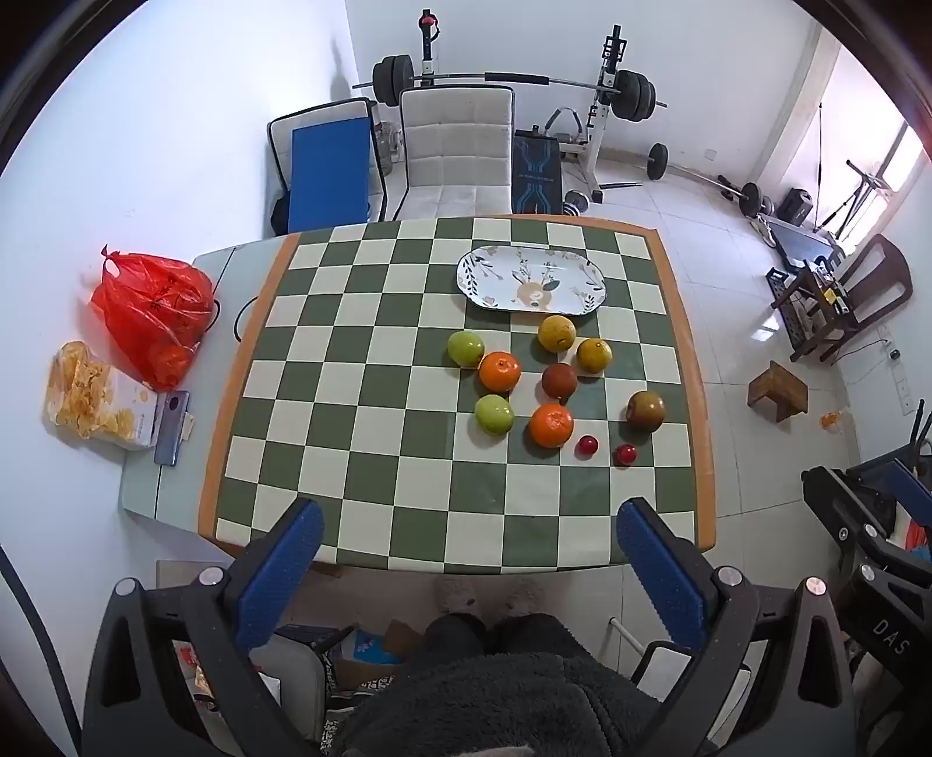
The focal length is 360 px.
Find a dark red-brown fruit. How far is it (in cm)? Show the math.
Location: (560, 380)
Edge pixels: (547, 395), (571, 366)
Span in the image = sqrt((571 - 547)^2 + (395 - 366)^2) = 38 px
True span: about 5.7 cm
Distance from the camera = focal length * true span / span in the image = 360 * 5.7 / 38 = 54.0 cm
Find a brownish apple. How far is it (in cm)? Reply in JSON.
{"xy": [645, 409], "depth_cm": 49.0}
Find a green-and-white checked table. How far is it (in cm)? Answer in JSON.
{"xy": [362, 466], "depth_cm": 51.4}
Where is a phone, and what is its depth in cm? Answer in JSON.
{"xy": [173, 428], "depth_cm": 52.9}
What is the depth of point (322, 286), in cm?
65.2
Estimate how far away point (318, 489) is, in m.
0.501
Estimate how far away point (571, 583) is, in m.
1.054
